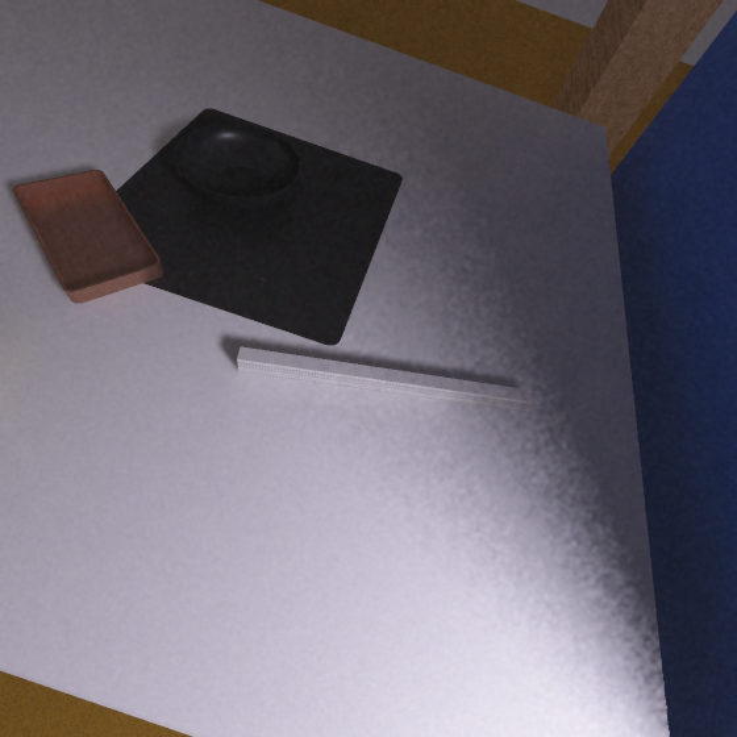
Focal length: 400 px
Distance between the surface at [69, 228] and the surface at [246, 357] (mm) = 216
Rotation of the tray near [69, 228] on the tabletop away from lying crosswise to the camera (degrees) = 53
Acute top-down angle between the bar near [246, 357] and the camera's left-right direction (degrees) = 3
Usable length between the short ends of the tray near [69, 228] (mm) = 135
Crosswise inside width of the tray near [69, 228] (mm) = 70
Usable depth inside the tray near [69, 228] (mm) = 12
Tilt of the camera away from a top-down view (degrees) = 33
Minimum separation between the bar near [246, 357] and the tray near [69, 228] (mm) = 111
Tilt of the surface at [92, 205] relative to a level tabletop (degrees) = 0
